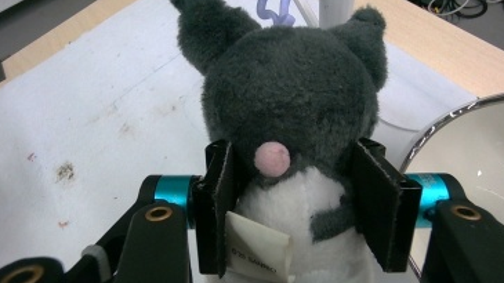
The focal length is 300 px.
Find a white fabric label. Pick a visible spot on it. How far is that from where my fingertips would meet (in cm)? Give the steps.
Where the fingertips would meet: pixel (284, 167), depth ≈ 11.2 cm
White fabric label: pixel (257, 245), depth ≈ 7.6 cm
Forward = object depth − fingertip depth = 7.6 − 11.2 = -3.6 cm
Right of the fingertips ≈ -1.0 cm
Down from the fingertips ≈ 1.7 cm
Straight-line distance = √(forward² + right² + down²) = √((-3.6)² + (-1.0)² + 1.7²) = 4.1 cm
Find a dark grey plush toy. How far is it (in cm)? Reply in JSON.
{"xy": [294, 82], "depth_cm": 8.2}
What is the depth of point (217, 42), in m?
0.098
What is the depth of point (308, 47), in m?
0.086
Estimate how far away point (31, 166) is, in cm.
31.4
